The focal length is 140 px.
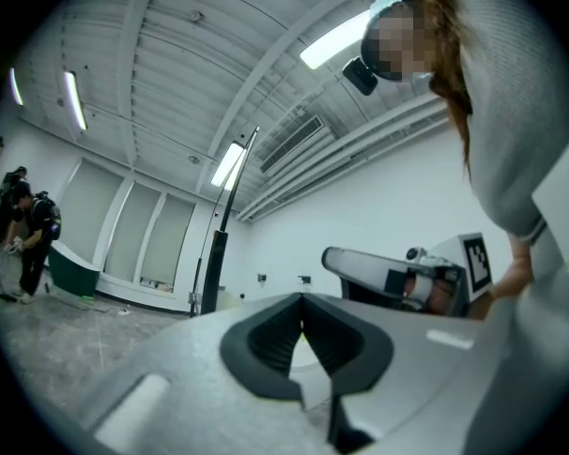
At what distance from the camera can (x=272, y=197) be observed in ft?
8.555

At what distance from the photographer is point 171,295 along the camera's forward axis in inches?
91.95

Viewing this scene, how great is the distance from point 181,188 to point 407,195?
3987mm

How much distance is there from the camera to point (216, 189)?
311.5 centimetres

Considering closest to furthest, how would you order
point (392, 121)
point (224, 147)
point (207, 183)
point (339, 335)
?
point (339, 335) → point (392, 121) → point (224, 147) → point (207, 183)

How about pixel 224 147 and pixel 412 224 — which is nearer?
pixel 412 224

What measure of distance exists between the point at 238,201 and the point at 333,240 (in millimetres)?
2735

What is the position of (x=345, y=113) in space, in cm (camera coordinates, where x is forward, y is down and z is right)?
(131.6, -137.2, 70.5)

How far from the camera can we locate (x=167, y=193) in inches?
108.77

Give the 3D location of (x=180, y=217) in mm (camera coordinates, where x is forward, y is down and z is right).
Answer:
(2926, -231, -2434)

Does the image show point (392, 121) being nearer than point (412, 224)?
No

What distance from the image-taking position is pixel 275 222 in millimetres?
2881

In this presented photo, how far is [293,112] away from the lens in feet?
4.579

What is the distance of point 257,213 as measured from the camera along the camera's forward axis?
12.226 feet

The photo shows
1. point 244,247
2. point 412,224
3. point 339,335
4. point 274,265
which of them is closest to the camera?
point 339,335

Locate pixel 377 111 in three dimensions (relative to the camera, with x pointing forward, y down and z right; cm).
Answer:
(117.2, -140.3, 109.3)

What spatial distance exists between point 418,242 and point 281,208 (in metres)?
2.363

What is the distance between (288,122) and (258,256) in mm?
2499

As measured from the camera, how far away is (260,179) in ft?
8.878

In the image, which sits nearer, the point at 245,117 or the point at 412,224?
the point at 412,224

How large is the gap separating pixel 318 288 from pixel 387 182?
152.2 centimetres

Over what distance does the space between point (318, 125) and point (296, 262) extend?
1.836 metres

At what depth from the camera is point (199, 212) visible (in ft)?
10.395
